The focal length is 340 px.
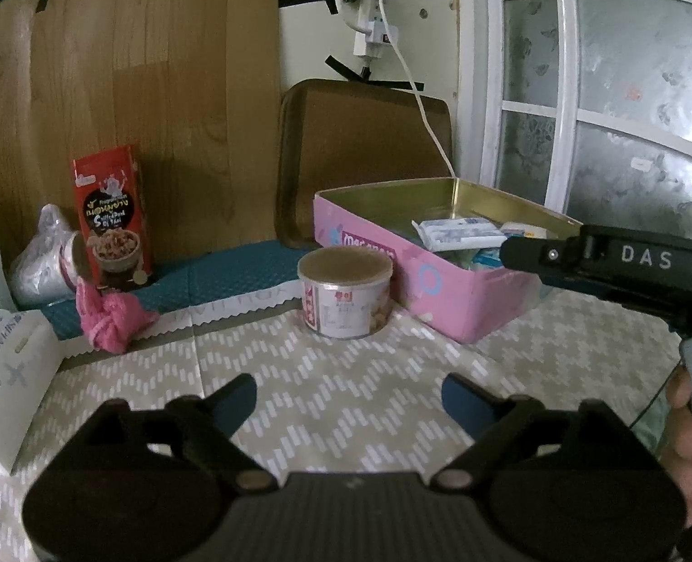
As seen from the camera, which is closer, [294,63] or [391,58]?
[294,63]

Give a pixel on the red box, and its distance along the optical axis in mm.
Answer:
(111, 219), 345 mm

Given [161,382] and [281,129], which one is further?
[281,129]

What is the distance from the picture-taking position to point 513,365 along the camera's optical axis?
0.258m

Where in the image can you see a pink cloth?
(113,323)

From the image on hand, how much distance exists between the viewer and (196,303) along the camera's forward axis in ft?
1.148

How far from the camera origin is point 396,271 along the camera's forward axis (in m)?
0.333

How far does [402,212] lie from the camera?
0.578 metres

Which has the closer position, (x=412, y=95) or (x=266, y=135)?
(x=266, y=135)

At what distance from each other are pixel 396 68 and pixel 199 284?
1.741 ft

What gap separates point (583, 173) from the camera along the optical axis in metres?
0.470

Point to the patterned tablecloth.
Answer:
(345, 373)

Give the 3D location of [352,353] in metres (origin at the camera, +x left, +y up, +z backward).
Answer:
(-0.006, -0.060, -0.276)

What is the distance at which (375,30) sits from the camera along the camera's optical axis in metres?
0.441

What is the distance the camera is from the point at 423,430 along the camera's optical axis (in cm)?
20.6

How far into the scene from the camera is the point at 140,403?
216mm

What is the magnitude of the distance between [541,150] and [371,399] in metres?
0.610

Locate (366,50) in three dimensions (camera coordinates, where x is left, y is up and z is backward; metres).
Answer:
(-0.032, 0.398, -0.483)

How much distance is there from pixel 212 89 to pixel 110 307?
1.183 ft

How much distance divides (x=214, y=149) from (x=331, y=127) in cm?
19.6
